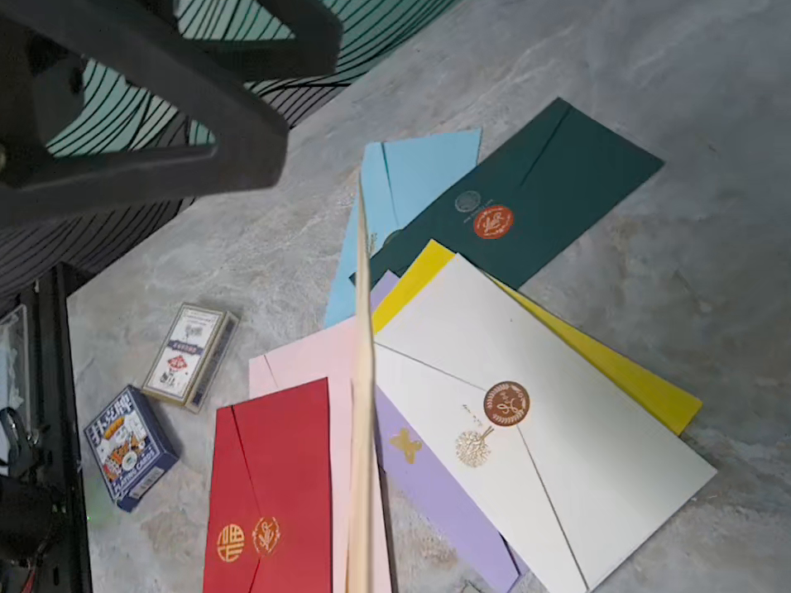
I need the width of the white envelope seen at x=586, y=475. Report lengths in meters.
0.108 meters

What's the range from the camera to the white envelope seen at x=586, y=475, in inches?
13.1 inches

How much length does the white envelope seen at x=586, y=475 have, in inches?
9.1 inches

